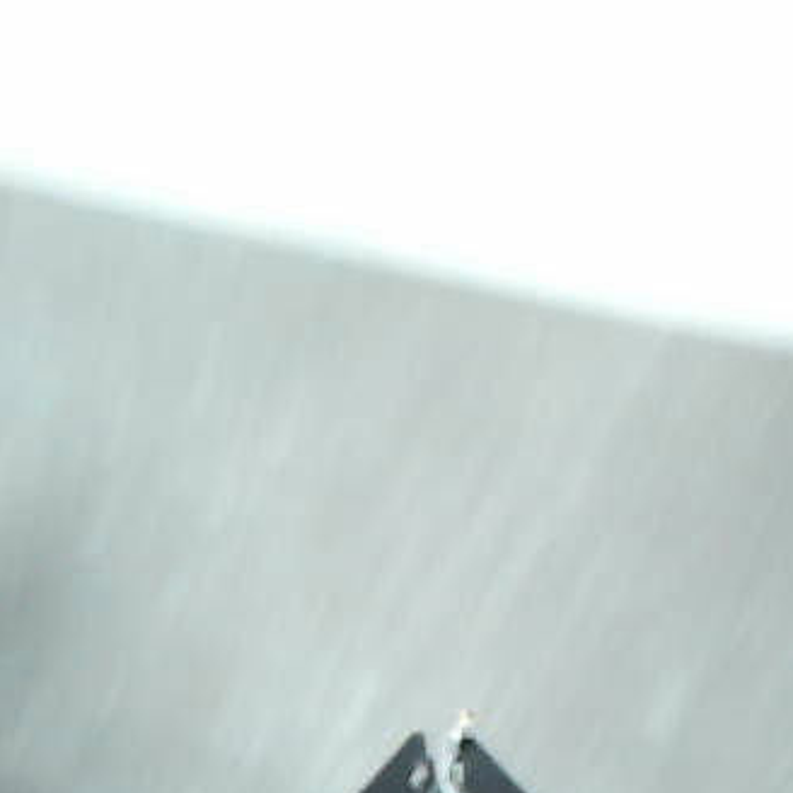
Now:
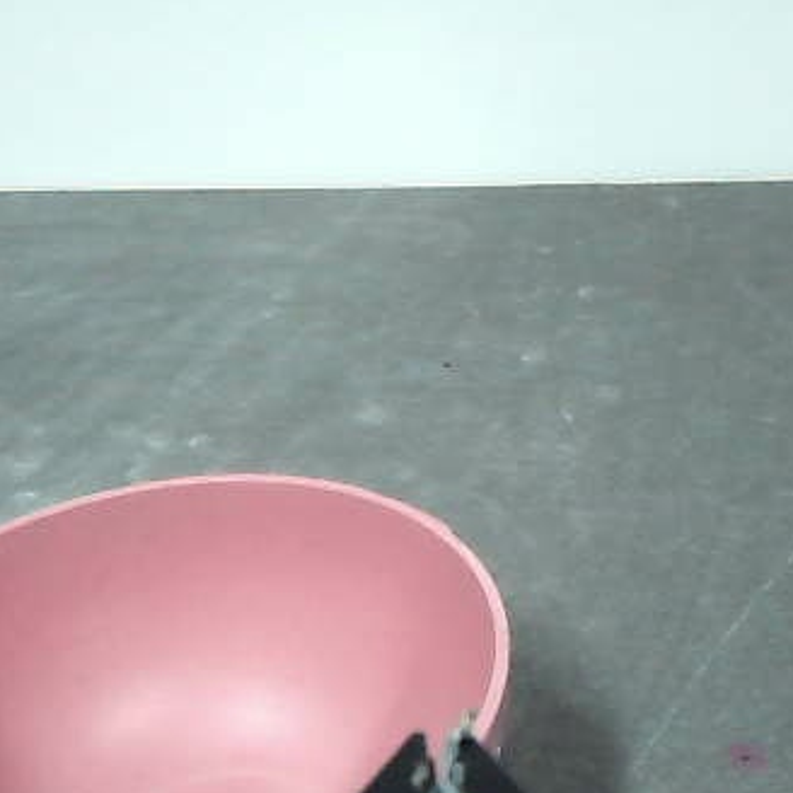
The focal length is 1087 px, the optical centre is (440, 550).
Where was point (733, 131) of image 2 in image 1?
out of view
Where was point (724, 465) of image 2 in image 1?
out of view
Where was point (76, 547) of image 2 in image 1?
out of view
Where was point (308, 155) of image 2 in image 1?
[617, 261]
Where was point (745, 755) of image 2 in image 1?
out of view
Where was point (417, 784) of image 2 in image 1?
on the gripper
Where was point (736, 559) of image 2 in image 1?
out of view
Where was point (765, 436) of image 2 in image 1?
out of view
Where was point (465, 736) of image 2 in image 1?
on the gripper
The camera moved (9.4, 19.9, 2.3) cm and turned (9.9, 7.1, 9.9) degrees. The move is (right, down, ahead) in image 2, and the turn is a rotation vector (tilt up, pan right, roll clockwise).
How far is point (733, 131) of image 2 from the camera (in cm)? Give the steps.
In image 1: out of view, so can't triangulate
Depth by eye ~ 70.2 cm
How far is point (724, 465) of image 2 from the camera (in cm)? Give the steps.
In image 1: out of view, so can't triangulate
Depth by eye ~ 41.6 cm
